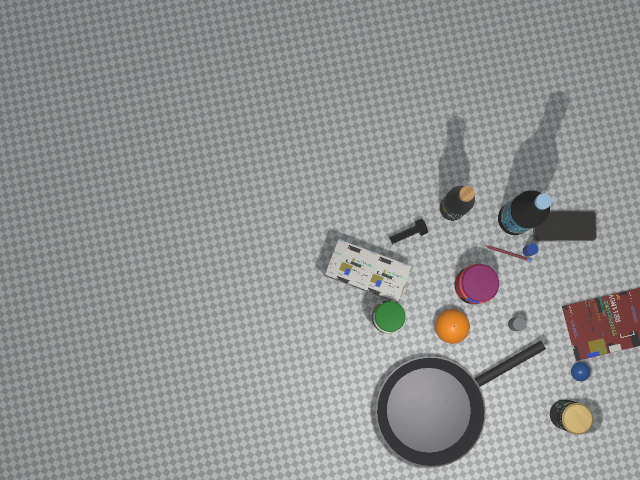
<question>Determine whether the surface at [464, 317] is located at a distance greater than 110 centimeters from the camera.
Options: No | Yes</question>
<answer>Yes</answer>
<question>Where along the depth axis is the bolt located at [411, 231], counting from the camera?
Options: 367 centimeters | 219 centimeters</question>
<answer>219 centimeters</answer>
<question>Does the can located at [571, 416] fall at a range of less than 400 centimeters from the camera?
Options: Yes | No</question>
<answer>Yes</answer>
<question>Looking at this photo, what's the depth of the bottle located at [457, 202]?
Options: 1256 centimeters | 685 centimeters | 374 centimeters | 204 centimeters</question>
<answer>204 centimeters</answer>
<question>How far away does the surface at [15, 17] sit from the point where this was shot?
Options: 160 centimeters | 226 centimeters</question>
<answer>226 centimeters</answer>
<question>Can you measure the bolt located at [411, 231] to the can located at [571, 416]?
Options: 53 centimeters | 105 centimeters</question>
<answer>53 centimeters</answer>
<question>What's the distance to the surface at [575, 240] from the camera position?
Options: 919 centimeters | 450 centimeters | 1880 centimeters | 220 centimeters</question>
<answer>220 centimeters</answer>
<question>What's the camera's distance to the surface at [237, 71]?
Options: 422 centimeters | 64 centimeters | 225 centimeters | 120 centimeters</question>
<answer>225 centimeters</answer>
